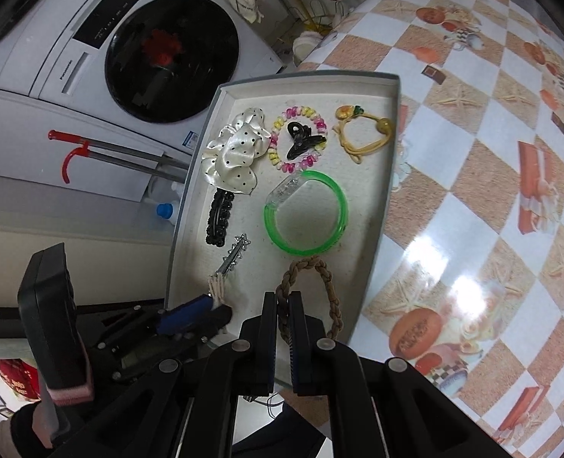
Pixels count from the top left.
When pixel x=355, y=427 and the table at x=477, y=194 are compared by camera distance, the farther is the table at x=477, y=194.
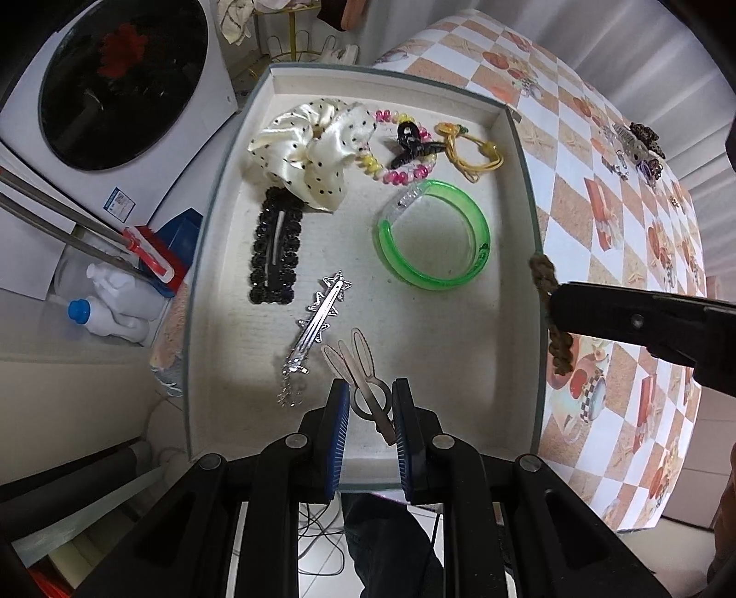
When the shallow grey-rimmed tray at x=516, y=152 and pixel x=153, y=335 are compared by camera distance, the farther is pixel x=153, y=335.
